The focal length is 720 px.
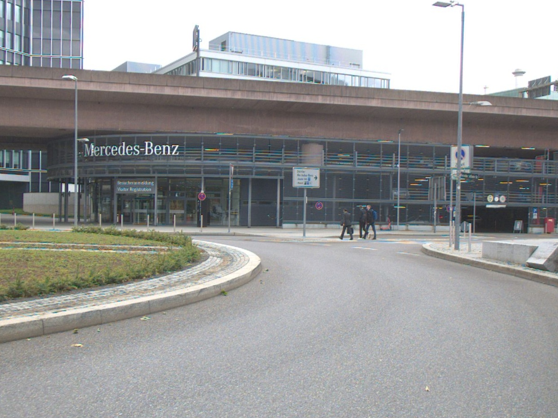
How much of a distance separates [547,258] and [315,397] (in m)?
14.2

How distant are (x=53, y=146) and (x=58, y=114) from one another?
6.72 m

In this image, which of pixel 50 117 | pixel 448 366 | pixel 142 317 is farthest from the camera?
pixel 50 117

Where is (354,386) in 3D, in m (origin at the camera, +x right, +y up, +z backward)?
(0.66, -1.49, -6.38)

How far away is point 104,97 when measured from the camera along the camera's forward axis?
195 feet

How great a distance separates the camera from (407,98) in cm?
6452

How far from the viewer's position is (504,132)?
2840 inches

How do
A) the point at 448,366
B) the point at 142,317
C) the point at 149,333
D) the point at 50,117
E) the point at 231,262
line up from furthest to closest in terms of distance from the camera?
1. the point at 50,117
2. the point at 231,262
3. the point at 142,317
4. the point at 149,333
5. the point at 448,366

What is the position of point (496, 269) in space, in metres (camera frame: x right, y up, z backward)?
(5.86, -1.55, -19.86)

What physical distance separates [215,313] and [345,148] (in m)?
64.6

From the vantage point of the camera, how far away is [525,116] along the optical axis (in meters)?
69.7

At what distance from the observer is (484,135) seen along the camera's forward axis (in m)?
71.5

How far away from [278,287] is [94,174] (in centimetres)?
4980

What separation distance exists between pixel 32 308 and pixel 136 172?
50829 mm

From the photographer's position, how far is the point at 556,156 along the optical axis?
73444 millimetres

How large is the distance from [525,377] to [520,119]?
68.0 metres

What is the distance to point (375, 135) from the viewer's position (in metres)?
68.1

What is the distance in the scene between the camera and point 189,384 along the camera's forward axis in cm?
622

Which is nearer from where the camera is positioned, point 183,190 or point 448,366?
point 448,366

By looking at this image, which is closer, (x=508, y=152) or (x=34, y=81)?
(x=34, y=81)

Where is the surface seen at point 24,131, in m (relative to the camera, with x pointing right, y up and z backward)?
(-21.97, 6.42, -61.67)

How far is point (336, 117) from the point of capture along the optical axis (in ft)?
220
